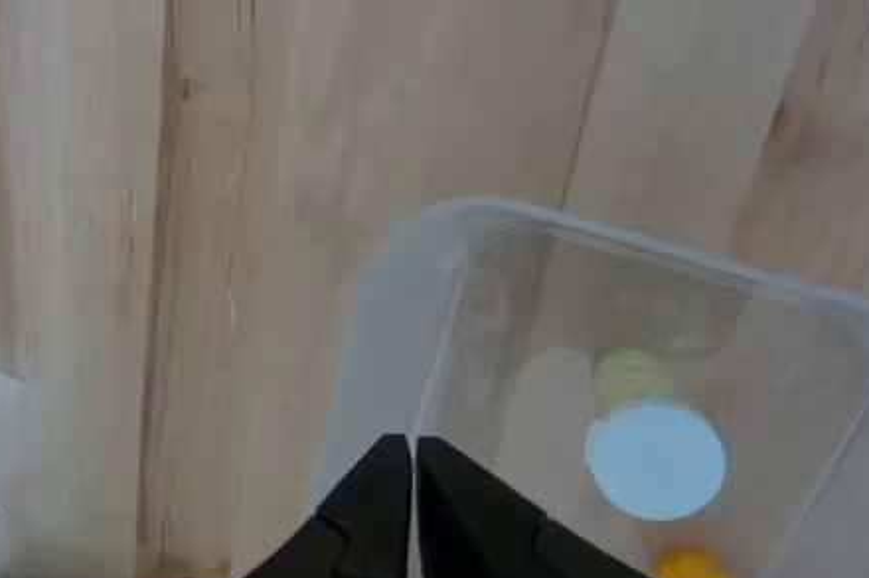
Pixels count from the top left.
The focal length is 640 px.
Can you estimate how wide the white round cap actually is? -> 27 mm.
